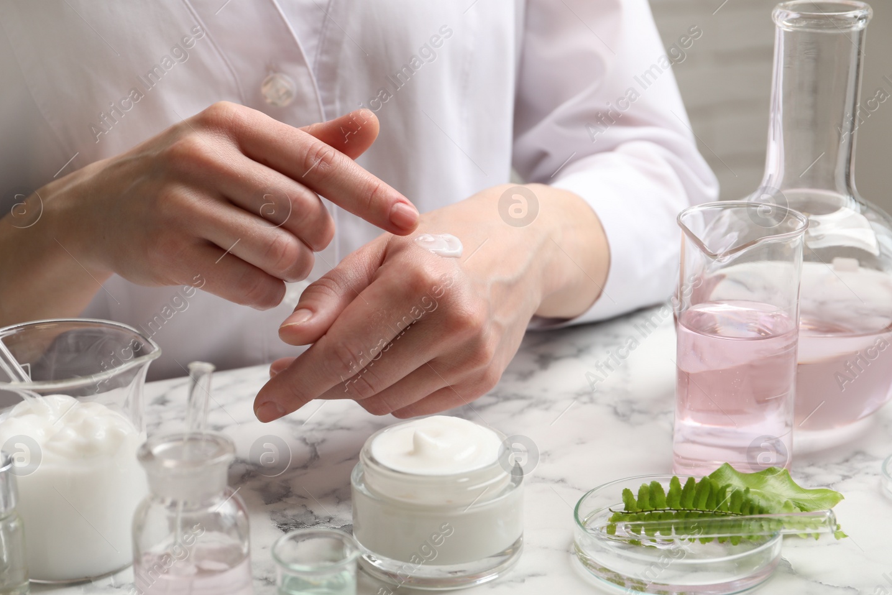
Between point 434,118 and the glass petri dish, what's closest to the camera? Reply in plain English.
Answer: In this photo, of point 434,118 and the glass petri dish, the one closer to the camera is the glass petri dish.
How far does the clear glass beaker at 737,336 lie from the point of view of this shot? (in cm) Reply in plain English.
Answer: Measured from the camera, the clear glass beaker at 737,336 is 53.5 centimetres away.
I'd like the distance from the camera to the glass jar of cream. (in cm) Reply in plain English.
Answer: The estimated depth of the glass jar of cream from the camera is 48.2 centimetres.
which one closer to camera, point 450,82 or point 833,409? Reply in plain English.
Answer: Of point 450,82 and point 833,409, the camera is closer to point 833,409.
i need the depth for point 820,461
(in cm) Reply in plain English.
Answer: Measured from the camera, point 820,461 is 57.9 centimetres away.
